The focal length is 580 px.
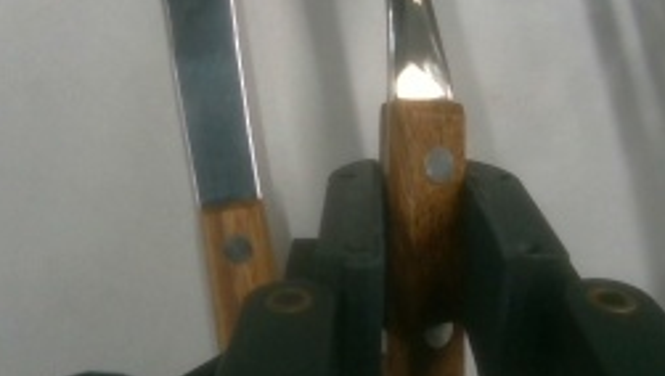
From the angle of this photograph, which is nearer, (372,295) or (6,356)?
(372,295)

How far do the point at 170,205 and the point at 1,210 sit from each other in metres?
0.034

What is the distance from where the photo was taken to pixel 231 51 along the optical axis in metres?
0.130

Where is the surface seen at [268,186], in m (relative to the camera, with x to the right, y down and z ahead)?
(-0.014, 0.000, 0.131)

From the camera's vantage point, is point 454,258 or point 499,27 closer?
point 454,258

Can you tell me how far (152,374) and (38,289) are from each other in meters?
0.030

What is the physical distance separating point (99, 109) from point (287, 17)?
4.7 cm

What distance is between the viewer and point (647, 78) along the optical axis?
0.469 ft

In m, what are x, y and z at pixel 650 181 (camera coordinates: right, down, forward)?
(0.080, -0.002, 0.141)

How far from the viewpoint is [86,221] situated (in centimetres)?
12.7

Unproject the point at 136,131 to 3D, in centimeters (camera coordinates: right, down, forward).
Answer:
(-4.3, -1.3, 12.9)

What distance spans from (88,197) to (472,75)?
0.092 metres

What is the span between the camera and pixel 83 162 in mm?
127

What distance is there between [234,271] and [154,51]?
53mm

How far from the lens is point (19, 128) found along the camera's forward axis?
127mm

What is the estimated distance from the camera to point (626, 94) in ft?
0.466

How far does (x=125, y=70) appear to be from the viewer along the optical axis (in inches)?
5.11

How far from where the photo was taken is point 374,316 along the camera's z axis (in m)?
0.069

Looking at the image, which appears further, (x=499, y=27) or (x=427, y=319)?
(x=499, y=27)

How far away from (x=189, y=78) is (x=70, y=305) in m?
0.054

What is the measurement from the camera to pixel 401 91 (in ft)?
0.307
